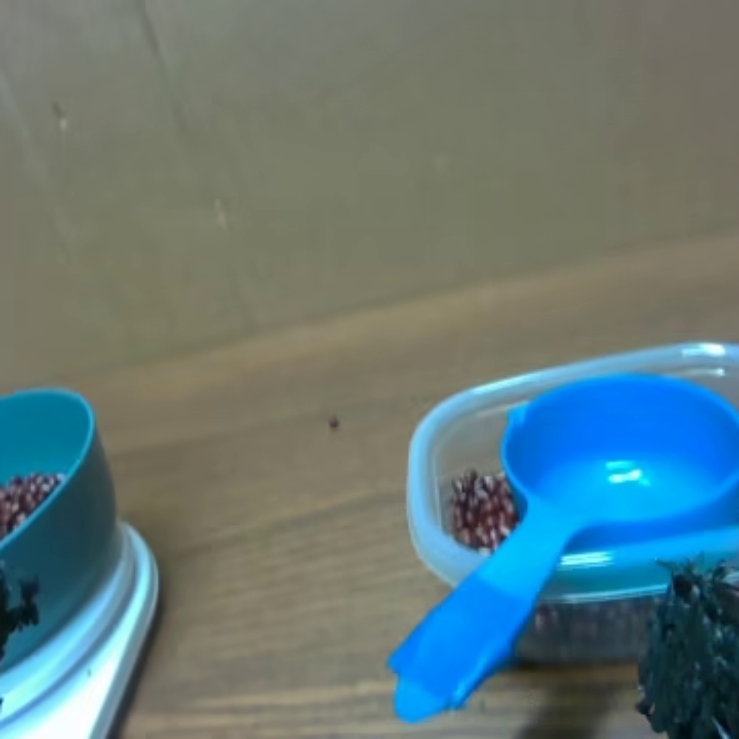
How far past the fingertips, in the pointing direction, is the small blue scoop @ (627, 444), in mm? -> 176 mm
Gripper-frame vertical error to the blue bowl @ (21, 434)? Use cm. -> down 11.7 cm
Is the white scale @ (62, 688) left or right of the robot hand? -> left
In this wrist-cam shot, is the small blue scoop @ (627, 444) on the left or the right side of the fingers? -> right
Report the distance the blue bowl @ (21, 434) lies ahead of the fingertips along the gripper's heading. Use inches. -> 9.8 in
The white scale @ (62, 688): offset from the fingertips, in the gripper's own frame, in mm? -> left 120 mm; down 175 mm; forward 130 mm
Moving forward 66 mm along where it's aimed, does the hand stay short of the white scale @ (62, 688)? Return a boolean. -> true
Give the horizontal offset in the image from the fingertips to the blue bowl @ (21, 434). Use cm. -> left 17.8 cm
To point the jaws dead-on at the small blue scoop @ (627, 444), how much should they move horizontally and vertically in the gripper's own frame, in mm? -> right 124 mm; down 79 mm
